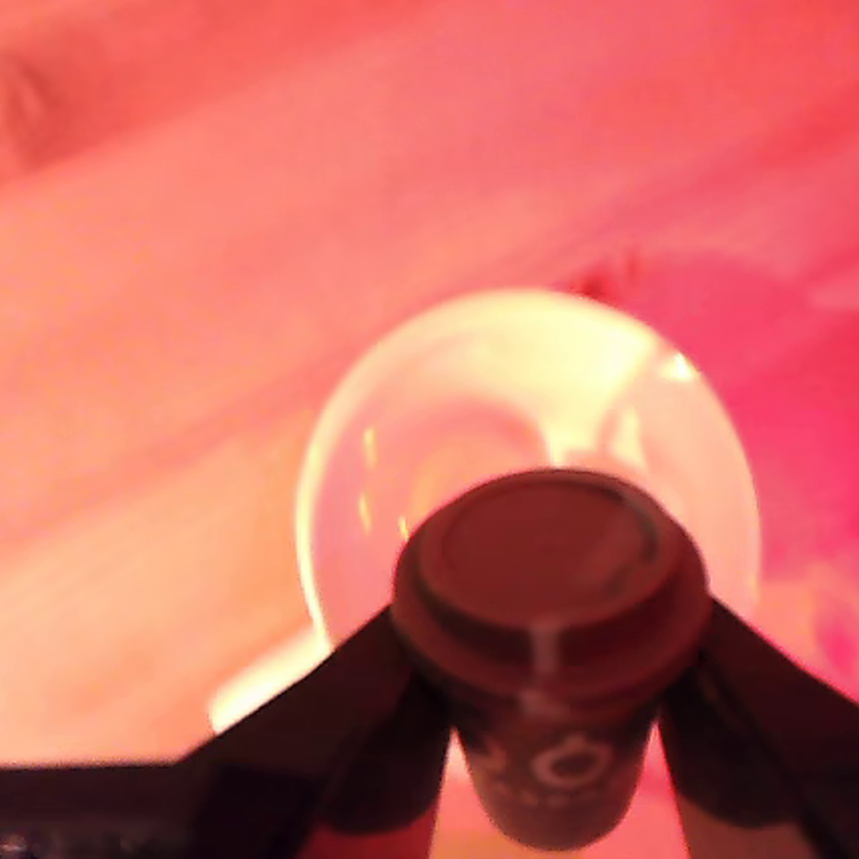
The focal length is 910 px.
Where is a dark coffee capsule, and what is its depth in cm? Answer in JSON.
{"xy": [550, 651], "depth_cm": 8.5}
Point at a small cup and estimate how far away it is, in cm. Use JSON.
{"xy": [552, 589], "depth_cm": 8.8}
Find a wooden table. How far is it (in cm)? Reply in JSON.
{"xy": [165, 298], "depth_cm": 24.9}
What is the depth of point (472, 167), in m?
0.26
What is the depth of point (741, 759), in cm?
8.6
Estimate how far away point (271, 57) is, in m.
0.27
